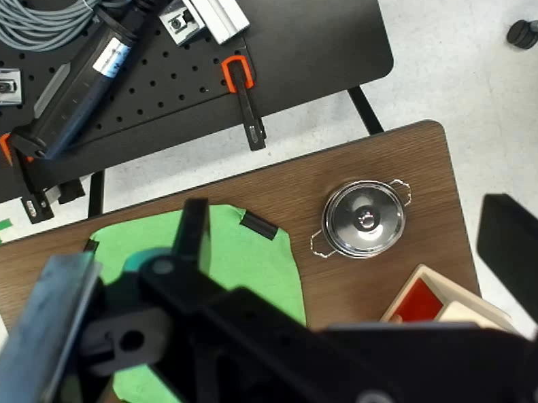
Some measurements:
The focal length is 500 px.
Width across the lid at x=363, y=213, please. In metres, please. 0.101 m
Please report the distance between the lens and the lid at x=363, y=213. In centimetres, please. 63.4 cm
